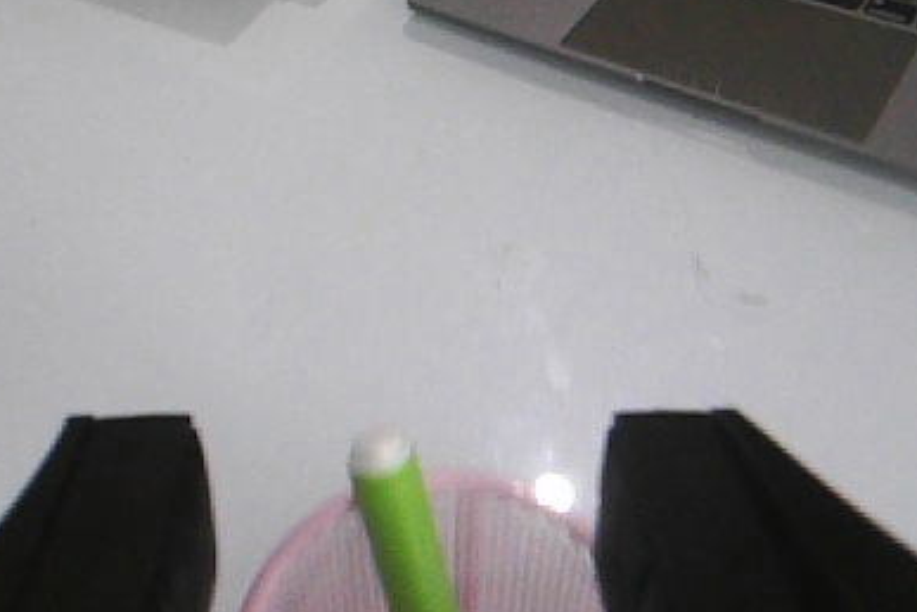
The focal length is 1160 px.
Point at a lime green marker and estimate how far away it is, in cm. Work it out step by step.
Pixel: (392, 496)
Edges: (392, 611), (454, 593)
Span in the image = sqrt((454 - 392)^2 + (611 - 593)^2) = 65 px
Real span ≈ 1.4 cm
Distance = focal length * real span / span in the image = 1160 * 1.4 / 65 = 25.0 cm
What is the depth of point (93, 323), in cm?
43.7
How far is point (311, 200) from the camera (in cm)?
47.8
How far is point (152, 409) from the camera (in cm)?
40.8
